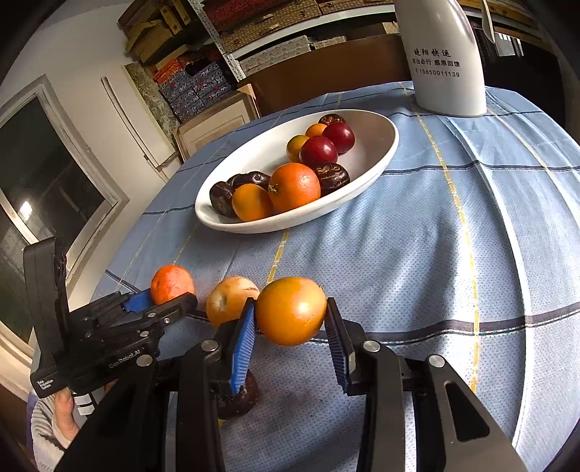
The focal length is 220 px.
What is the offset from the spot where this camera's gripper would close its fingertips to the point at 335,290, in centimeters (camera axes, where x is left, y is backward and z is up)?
(-2.9, -2.1, 0.7)

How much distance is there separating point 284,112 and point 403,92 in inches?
12.13

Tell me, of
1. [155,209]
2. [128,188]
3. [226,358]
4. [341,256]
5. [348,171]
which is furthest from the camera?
[128,188]

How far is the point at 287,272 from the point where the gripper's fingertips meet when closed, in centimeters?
5.2

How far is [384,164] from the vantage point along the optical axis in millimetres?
160

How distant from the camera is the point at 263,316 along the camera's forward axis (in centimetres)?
10.5

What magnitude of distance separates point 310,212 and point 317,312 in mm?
80

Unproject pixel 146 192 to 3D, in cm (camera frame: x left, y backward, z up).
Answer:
(91.9, -116.9, 34.7)

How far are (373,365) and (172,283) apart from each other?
178 mm

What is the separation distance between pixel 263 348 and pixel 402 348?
9.1 centimetres

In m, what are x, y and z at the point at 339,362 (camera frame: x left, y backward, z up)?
(-0.018, -0.077, -0.044)

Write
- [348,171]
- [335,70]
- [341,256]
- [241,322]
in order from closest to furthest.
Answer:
[241,322]
[341,256]
[348,171]
[335,70]

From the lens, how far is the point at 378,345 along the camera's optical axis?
7.4cm

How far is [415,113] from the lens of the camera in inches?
10.83

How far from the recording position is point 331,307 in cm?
10.6

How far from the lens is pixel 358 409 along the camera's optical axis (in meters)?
0.09

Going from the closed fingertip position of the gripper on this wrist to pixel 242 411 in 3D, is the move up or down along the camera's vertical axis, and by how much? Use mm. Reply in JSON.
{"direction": "down", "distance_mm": 63}

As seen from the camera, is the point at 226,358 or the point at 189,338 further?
the point at 189,338

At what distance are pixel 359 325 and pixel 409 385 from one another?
1.42 inches

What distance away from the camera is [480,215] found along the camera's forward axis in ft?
0.43

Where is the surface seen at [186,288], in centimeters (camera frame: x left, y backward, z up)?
(9.7, -18.8, -3.8)

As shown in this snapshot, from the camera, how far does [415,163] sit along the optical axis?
0.655ft

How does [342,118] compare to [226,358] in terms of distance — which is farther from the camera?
[342,118]

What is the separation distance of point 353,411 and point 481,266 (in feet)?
0.41

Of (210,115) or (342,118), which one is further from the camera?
(210,115)

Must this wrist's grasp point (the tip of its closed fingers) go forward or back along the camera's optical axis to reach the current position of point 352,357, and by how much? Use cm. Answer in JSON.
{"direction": "back", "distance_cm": 5.8}

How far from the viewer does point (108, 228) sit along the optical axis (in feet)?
3.12
